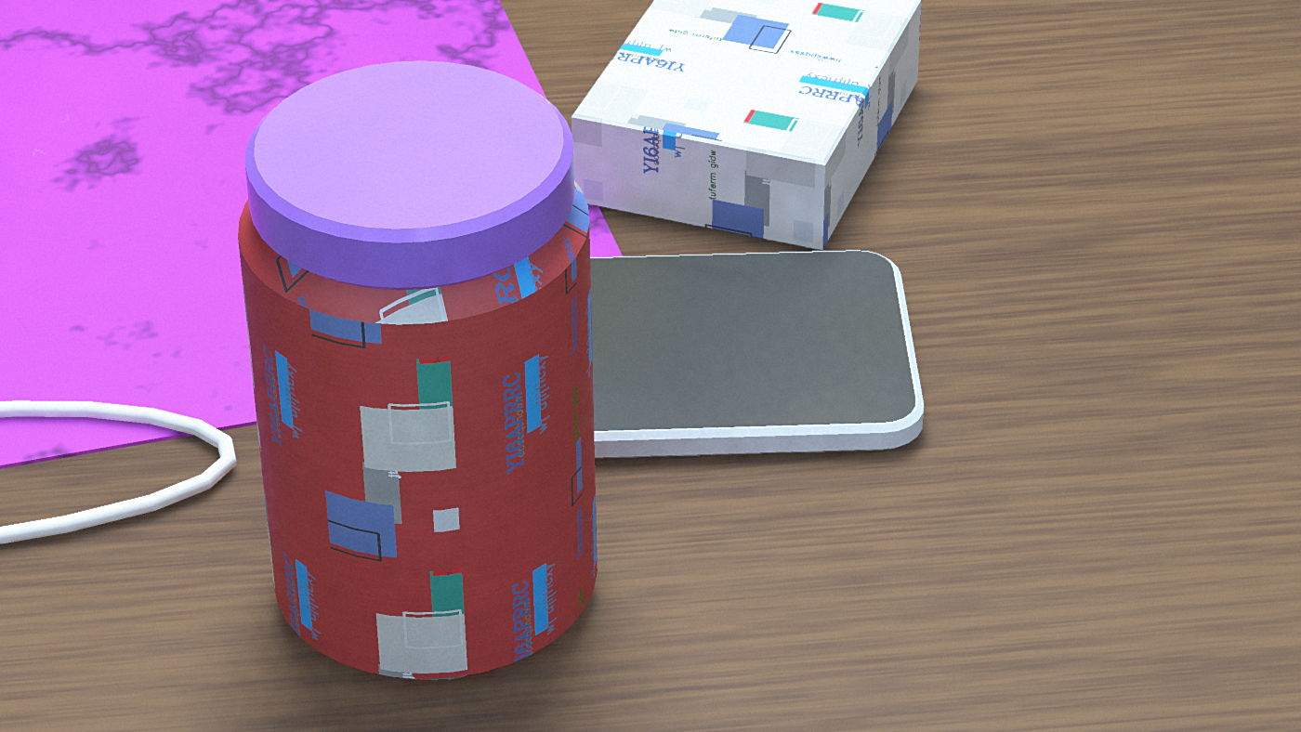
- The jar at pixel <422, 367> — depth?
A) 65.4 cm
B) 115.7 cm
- A)
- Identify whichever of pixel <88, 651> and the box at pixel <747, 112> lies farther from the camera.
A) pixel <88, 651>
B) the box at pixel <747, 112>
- B)
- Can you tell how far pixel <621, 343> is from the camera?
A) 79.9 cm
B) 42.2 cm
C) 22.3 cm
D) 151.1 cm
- A)
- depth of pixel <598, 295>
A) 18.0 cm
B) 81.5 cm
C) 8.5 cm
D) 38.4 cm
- B)
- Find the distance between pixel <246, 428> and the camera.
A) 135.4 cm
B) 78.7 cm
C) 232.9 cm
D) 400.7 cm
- B)
